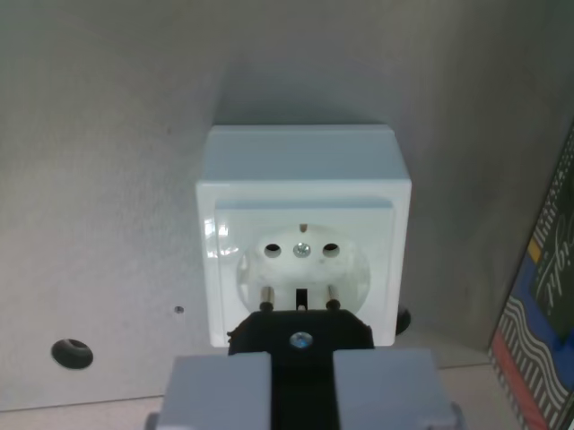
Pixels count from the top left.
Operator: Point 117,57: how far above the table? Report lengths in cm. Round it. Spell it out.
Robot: Zero centimetres.
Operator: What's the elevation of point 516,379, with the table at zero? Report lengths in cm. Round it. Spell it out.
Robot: Three centimetres.
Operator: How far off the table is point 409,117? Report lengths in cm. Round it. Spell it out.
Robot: Zero centimetres.
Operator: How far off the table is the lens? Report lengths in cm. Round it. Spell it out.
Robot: Eighteen centimetres.
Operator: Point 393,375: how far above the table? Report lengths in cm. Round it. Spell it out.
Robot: Eleven centimetres.
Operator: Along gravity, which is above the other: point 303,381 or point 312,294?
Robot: Point 303,381.
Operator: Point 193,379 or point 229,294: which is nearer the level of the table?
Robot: Point 229,294.
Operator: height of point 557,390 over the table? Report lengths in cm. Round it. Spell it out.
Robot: Five centimetres.
